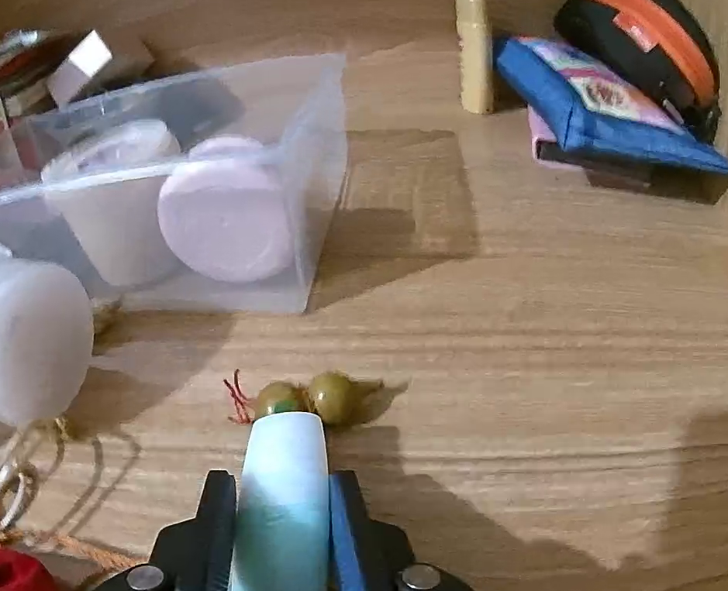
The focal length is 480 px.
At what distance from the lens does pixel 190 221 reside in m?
0.167

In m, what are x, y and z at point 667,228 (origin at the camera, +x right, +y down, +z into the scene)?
(0.176, -0.045, 0.235)

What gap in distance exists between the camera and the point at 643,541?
11.1 centimetres

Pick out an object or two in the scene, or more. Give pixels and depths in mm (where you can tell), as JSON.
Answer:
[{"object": "teal-and-white tube", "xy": [281, 544], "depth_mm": 95}, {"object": "cream tub", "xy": [112, 196], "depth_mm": 160}, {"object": "clear plastic bin", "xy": [207, 196]}, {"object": "blue pouch", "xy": [605, 110], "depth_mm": 231}]

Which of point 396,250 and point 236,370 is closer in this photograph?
point 236,370

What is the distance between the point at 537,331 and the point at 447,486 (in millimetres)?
77

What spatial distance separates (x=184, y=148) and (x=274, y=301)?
194 mm

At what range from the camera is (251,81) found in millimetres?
279

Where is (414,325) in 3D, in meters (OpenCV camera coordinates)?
(0.020, 0.011, 0.186)

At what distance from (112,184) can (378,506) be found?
0.472ft

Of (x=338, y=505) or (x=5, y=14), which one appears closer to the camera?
(x=338, y=505)

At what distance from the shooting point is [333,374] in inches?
5.73

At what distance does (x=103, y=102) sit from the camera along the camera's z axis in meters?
0.287

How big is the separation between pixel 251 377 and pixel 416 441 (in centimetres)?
6.5

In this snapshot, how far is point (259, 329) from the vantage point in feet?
0.622

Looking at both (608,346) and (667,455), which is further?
(608,346)

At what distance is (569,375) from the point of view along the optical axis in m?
0.161

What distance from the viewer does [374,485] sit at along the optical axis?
133 mm
